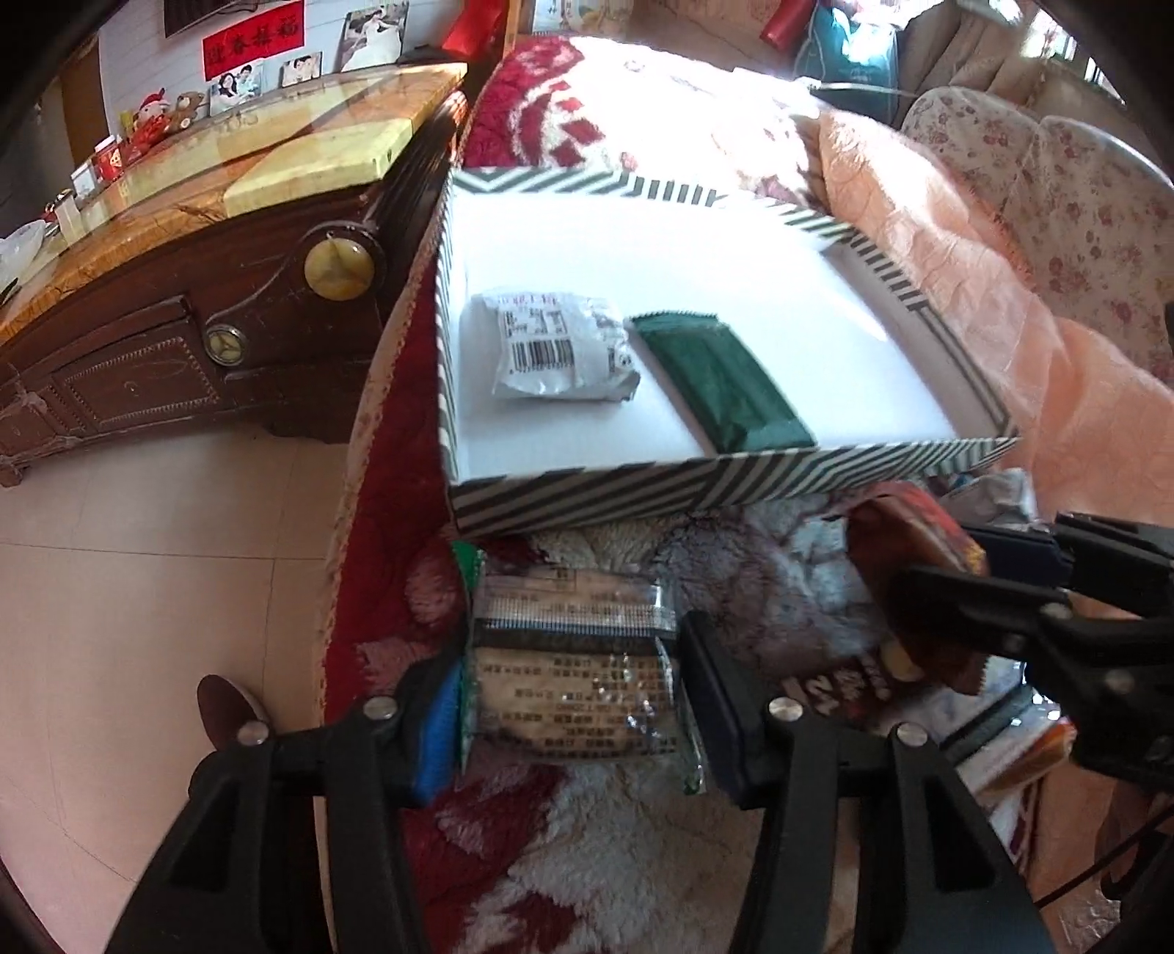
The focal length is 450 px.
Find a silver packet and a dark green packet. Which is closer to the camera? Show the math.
Silver packet: at (561, 357), depth ≈ 15.7 cm
Dark green packet: at (723, 386), depth ≈ 17.8 cm
Comparison: 15.7 < 17.8
Closer: silver packet
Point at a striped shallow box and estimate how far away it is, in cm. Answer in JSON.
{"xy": [587, 496], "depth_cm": 12.8}
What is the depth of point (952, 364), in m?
0.223
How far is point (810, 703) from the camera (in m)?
0.125
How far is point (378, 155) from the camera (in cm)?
26.8
